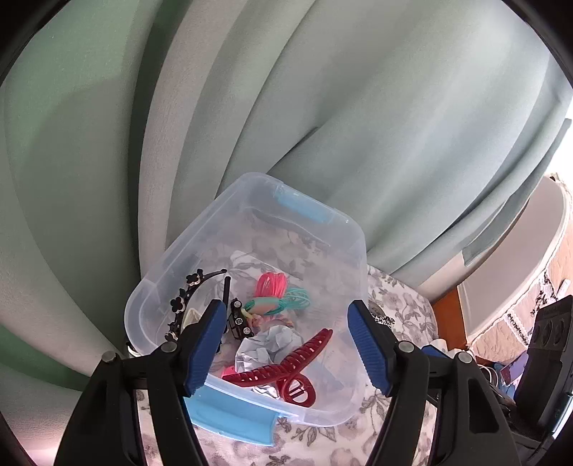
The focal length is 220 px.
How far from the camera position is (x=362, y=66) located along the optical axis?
232 millimetres

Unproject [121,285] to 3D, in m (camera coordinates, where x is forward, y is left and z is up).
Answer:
(0.313, 0.298, -0.072)

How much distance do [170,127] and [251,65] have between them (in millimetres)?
128

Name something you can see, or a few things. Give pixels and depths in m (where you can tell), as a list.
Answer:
- clear plastic bin [358,251]
- black headband [186,298]: 0.197 m

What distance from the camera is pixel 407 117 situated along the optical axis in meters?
0.260

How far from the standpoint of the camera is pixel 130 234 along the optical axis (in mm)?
281

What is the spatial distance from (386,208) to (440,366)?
41.1 cm

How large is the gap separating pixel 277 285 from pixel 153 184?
221mm

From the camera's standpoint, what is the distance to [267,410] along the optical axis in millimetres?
143

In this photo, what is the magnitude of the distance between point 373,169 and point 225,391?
1.248 feet

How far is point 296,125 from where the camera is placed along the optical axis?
319mm

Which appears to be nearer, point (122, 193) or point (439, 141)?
point (122, 193)

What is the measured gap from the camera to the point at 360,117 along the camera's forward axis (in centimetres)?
27.8

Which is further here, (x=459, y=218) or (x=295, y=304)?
(x=459, y=218)

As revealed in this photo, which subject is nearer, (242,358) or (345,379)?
(345,379)

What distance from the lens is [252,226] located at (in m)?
0.393

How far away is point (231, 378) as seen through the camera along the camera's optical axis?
177 millimetres

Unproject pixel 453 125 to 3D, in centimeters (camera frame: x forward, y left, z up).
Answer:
(26.0, -30.2, 21.5)
